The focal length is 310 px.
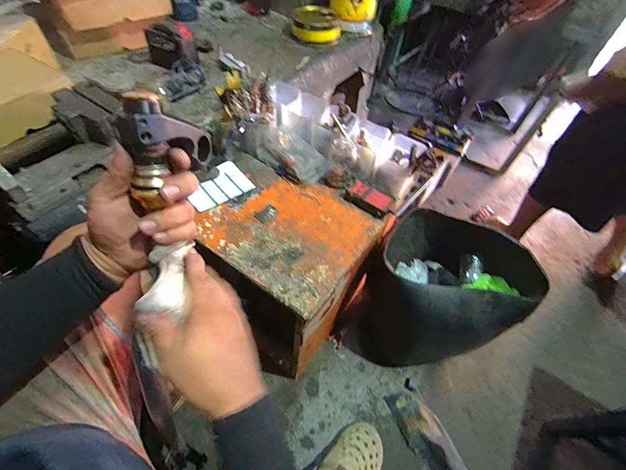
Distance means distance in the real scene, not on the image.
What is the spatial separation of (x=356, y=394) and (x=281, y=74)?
95.1 centimetres

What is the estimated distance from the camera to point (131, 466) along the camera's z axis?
367 mm

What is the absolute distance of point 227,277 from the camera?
0.875 metres

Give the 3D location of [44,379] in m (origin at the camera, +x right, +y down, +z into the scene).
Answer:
(-0.366, 0.196, 0.425)

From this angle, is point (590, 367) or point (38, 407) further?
point (590, 367)

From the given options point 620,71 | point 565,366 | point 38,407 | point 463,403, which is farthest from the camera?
point 565,366

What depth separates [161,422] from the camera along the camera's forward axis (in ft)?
1.559

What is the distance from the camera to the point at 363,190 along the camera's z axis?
0.719 metres

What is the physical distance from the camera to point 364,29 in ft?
3.675

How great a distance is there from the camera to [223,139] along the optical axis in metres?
0.732

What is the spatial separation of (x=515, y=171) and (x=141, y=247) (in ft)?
5.778

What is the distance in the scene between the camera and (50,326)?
34.4 centimetres

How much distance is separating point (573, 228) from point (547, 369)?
0.701 m

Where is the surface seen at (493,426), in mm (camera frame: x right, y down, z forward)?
(538, 573, 930)

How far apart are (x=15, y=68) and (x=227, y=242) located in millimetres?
662

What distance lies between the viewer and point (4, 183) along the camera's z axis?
0.512 meters

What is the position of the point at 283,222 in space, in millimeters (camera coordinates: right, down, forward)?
(-63, -28, 671)

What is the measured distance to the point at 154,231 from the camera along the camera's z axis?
0.313m

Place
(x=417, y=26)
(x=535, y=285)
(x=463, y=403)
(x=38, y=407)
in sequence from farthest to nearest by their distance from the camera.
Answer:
(x=417, y=26) > (x=463, y=403) > (x=535, y=285) > (x=38, y=407)

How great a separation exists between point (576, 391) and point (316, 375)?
83.1 cm

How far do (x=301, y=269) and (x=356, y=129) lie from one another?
386mm

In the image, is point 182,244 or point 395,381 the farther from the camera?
point 395,381

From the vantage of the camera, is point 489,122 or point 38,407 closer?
point 38,407
